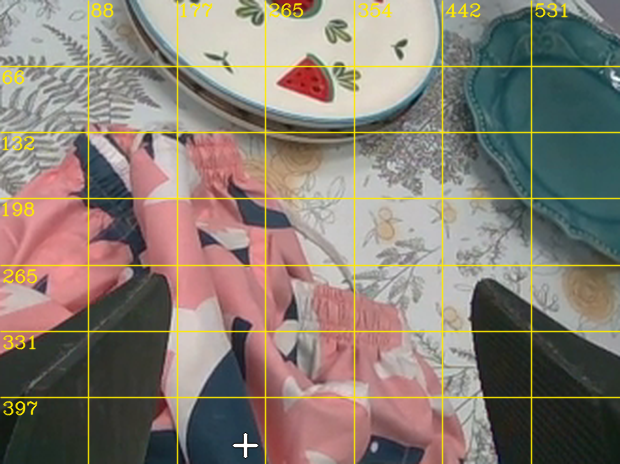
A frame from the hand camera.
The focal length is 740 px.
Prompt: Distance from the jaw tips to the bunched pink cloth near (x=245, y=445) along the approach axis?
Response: About 0.8 cm

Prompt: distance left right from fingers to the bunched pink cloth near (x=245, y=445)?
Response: Left: 2.3 cm

